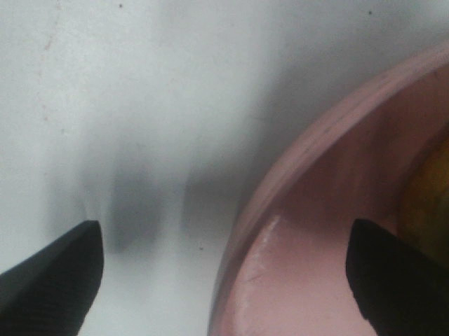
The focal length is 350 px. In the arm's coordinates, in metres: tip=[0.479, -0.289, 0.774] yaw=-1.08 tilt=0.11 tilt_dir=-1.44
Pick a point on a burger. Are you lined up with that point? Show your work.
Burger: pixel (434, 190)
Going straight down, the gripper lands at: (222, 230)
Error right in the picture ≈ 0.066 m
Error up in the picture ≈ 0.022 m
Picture right, in the arm's axes = (cos(yaw), sin(yaw)) = (cos(-1.08), sin(-1.08)) = (0.471, -0.882)
Picture up, in the arm's axes = (-sin(yaw), cos(yaw)) = (0.882, 0.471)
Move = error right · picture right + error up · picture up = 0.066 · (0.471, -0.882) + 0.022 · (0.882, 0.471) = (0.050, -0.048) m
Target = tip + move = (0.479, -0.289) + (0.050, -0.048) = (0.529, -0.337) m
Length of the move = √(0.050² + (-0.048)²) = 0.069 m
Lined up (within 0.02 m)? 0.069 ≥ 0.02, so no
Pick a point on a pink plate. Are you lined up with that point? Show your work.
Pink plate: pixel (309, 239)
Going straight down, the gripper lands at: (222, 230)
Error right in the picture ≈ 0.031 m
Error up in the picture ≈ -0.002 m
Picture right, in the arm's axes = (cos(yaw), sin(yaw)) = (cos(-1.08), sin(-1.08)) = (0.471, -0.882)
Picture up, in the arm's axes = (-sin(yaw), cos(yaw)) = (0.882, 0.471)
Move = error right · picture right + error up · picture up = 0.031 · (0.471, -0.882) + (-0.002) · (0.882, 0.471) = (0.013, -0.028) m
Target = tip + move = (0.479, -0.289) + (0.013, -0.028) = (0.492, -0.317) m
Length of the move = √(0.013² + (-0.028)²) = 0.031 m
Lined up (within 0.02 m)? 0.031 ≥ 0.02, so no
